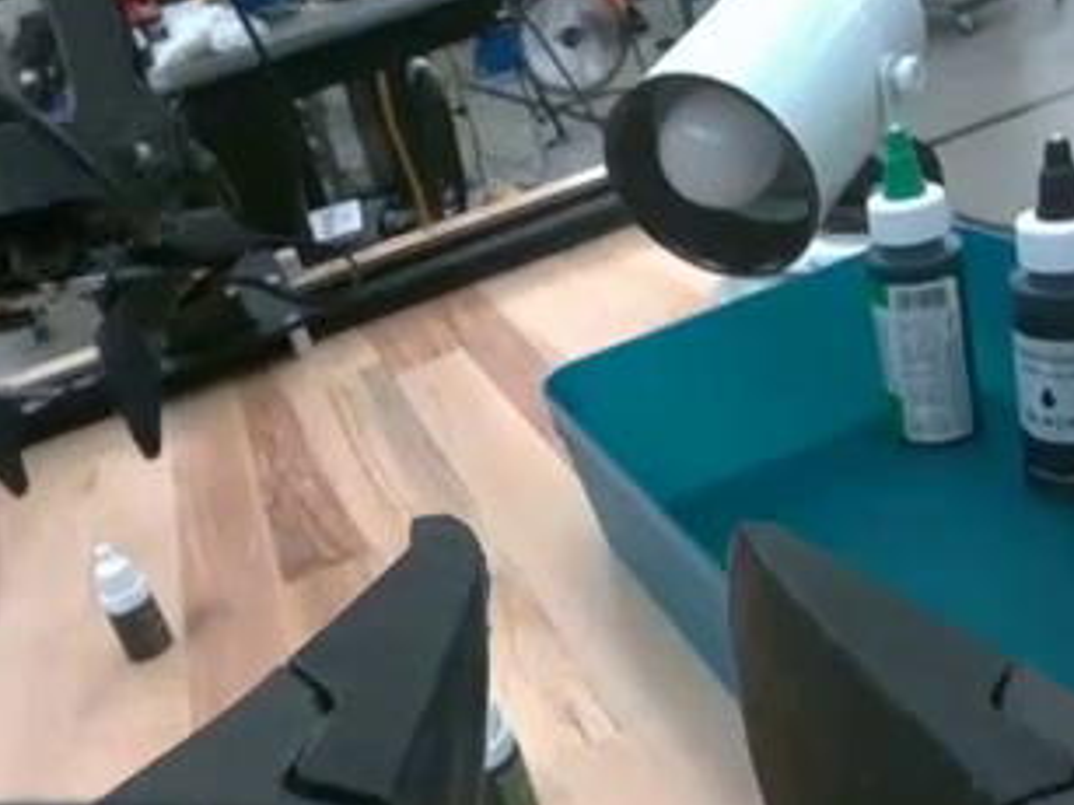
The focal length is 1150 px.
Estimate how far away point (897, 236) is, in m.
0.414
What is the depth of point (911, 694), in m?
0.071
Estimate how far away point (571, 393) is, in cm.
43.4
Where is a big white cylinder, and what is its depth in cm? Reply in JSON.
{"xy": [750, 120], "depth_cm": 52.3}
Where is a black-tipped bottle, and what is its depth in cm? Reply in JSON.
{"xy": [1068, 337], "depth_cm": 36.2}
